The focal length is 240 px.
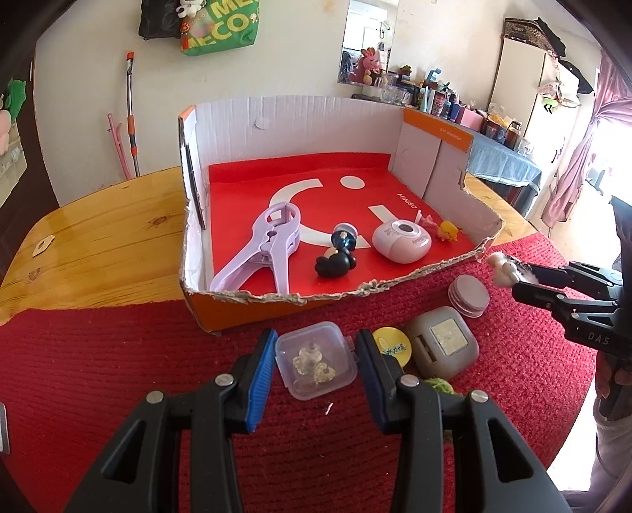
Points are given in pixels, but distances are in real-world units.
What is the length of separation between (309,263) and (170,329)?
0.375 feet

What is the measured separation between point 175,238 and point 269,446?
0.200m

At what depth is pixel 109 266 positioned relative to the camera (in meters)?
0.176

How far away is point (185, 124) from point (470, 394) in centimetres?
21.7

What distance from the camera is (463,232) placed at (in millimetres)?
237

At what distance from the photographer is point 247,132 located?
23.7 cm

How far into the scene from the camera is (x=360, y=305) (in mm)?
169

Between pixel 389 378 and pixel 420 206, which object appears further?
pixel 420 206

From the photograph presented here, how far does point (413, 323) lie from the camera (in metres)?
0.144

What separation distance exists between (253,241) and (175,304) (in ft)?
0.248

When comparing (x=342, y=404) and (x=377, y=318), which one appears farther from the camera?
(x=377, y=318)

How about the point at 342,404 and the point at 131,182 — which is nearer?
the point at 342,404

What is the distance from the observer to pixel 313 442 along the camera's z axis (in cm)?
10.6

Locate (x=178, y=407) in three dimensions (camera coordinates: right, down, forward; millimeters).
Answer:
(-46, 44, 62)

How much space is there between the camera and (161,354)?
129 millimetres

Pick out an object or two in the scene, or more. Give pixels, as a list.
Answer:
- wooden desk (99, 245)
- red knitted mat (99, 375)

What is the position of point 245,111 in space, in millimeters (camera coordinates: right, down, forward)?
(-79, -183, 218)

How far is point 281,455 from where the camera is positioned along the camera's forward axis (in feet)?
0.326
